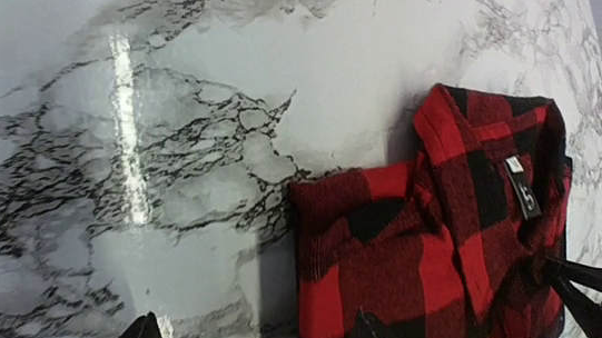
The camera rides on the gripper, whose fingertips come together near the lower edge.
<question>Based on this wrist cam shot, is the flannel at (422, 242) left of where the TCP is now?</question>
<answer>No.</answer>
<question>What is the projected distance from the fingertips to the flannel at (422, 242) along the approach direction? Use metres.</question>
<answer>0.047</answer>
